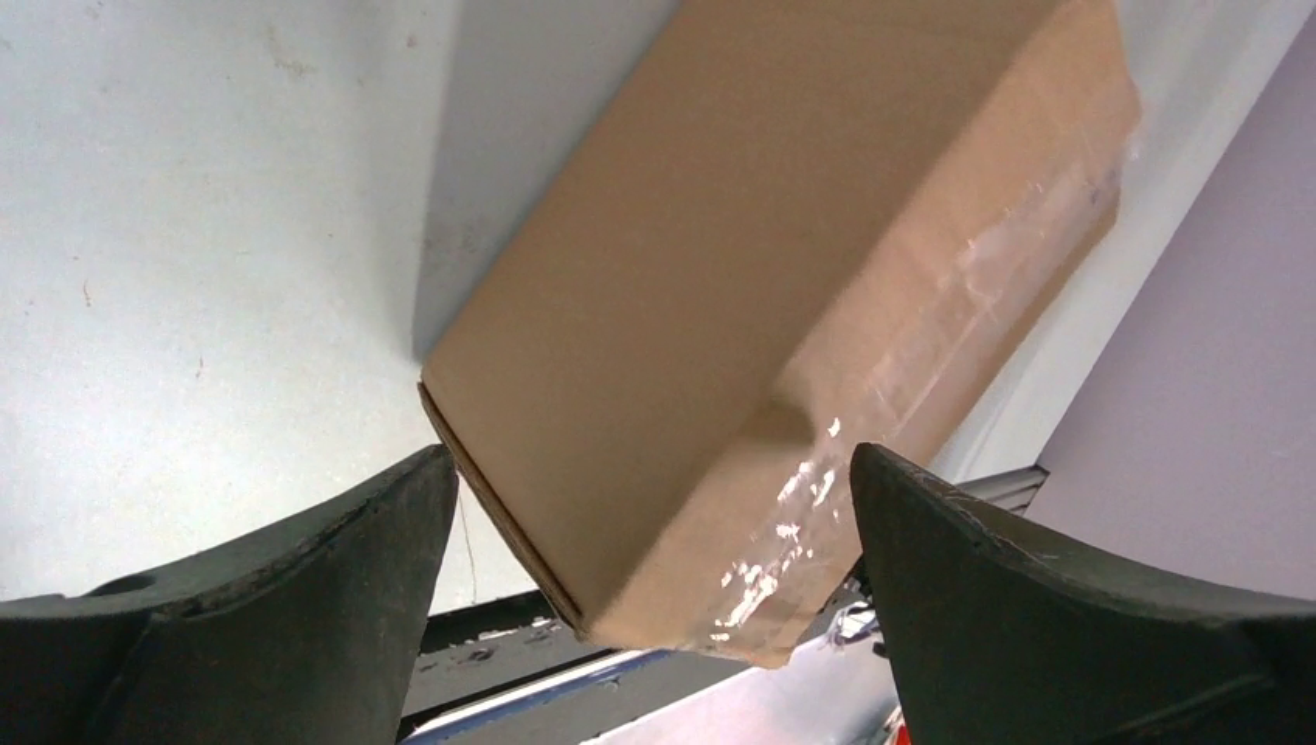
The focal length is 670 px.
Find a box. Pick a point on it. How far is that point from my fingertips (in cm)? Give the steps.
Where the fingertips would meet: pixel (651, 453), depth ≈ 14.9 cm
Box: pixel (810, 228), depth ≈ 14.8 cm
Forward = object depth − fingertip depth = 14.8 − 14.9 = -0.1 cm
Right of the fingertips ≈ 3.5 cm
Down from the fingertips ≈ -5.0 cm
Straight-line distance = √(forward² + right² + down²) = √((-0.1)² + 3.5² + (-5.0)²) = 6.1 cm
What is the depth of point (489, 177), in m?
0.205
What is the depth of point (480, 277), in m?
0.220
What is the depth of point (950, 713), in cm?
9.7
